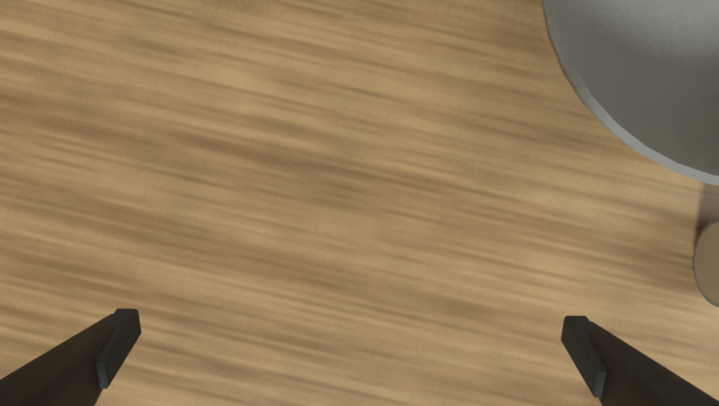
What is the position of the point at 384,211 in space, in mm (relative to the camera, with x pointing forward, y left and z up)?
(219, -10, -3)

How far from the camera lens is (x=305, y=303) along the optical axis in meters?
0.218

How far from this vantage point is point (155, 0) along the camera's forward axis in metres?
0.216

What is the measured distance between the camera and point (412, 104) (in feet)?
0.719

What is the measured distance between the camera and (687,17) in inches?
8.57

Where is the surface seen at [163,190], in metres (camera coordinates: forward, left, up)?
(0.217, 0.077, 0.005)

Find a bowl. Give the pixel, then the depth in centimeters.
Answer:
(665, 58), 21.8 centimeters

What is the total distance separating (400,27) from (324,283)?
10.5 cm

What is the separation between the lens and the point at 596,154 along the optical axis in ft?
0.725

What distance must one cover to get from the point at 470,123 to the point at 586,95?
52 mm

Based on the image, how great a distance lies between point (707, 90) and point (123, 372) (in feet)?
0.827

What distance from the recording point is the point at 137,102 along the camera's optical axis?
0.216m

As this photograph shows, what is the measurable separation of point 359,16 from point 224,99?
0.063m

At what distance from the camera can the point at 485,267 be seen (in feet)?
0.722

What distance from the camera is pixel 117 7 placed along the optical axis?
0.216m
